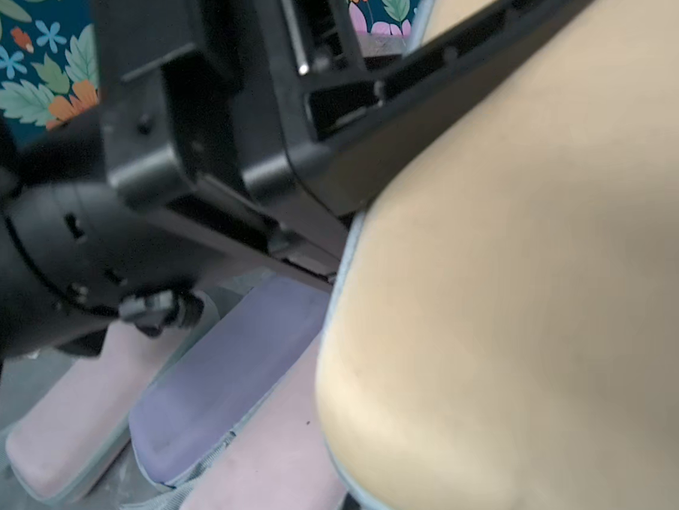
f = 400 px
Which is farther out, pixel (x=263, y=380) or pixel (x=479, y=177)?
Pixel (x=263, y=380) is further away.

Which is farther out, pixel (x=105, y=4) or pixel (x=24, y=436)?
Pixel (x=24, y=436) is further away.

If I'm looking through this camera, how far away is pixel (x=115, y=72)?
It's about 3.2 inches away.

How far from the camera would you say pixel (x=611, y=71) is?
I'd estimate 2.7 inches.

